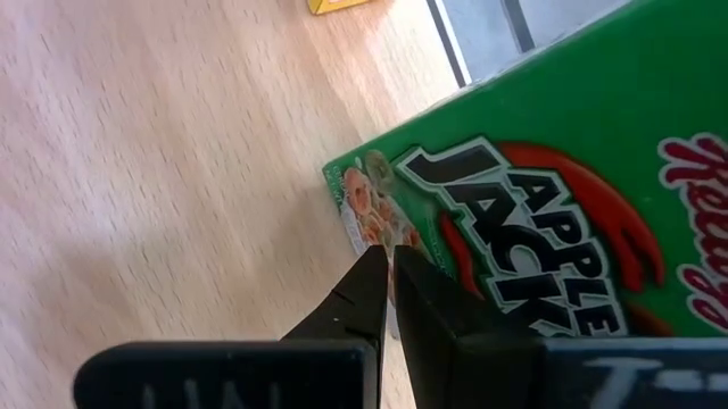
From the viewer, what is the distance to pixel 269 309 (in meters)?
0.135

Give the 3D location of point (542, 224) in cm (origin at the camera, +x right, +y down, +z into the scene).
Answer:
(3.6, 0.4, 7.4)

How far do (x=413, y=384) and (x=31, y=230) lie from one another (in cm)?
12.1

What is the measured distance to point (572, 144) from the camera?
0.064m

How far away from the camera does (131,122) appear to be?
124 mm

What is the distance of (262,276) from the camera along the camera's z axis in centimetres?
13.6

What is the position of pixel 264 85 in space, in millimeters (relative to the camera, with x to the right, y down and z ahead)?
(-38, -46, 142)

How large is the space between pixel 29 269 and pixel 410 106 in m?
0.148

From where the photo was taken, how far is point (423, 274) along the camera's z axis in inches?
3.33

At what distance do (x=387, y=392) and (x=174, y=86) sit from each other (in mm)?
141

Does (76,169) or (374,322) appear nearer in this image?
(374,322)

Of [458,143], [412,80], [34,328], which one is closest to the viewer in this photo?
[458,143]

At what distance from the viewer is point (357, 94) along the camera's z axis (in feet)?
0.511

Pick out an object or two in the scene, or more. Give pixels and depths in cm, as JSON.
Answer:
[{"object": "green box", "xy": [535, 205], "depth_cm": 7.4}]

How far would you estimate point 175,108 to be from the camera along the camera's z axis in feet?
0.427

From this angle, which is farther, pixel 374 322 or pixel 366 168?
pixel 366 168

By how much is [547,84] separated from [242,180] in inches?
4.16

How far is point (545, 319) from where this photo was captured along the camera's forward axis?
81 mm
